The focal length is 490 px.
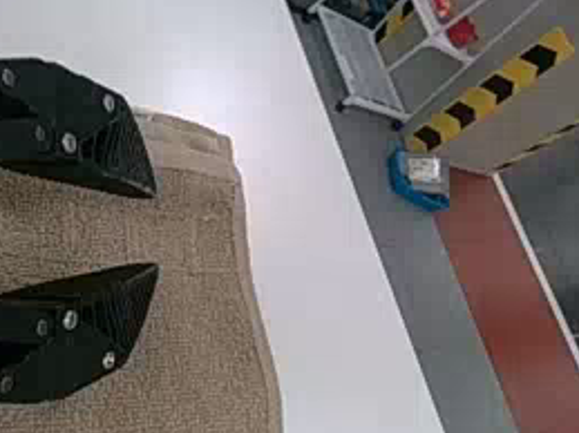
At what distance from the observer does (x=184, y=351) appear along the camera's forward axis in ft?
0.79

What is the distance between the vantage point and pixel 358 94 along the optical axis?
6.867 ft

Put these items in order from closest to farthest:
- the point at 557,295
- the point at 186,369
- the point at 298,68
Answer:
the point at 186,369 → the point at 298,68 → the point at 557,295

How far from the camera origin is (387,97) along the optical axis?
7.327 feet

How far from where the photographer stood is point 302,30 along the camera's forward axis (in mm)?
2216

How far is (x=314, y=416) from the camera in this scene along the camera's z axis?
29.3 cm

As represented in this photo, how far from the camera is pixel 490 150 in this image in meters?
2.49

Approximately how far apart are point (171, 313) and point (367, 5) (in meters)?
2.83

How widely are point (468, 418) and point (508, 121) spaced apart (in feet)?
4.53

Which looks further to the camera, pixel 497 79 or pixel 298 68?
pixel 497 79

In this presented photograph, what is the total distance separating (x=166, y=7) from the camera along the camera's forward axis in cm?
38.8

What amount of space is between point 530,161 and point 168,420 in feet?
12.42

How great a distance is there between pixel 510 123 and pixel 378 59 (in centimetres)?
71.2

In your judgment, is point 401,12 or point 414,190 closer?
point 414,190

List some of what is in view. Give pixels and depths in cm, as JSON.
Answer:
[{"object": "towel", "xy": [200, 387], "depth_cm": 23.6}]

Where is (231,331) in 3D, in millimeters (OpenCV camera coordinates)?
(-30, 60, 255)

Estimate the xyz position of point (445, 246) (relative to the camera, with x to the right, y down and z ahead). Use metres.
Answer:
(0.695, 0.133, 2.108)

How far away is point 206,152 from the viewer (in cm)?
28.9
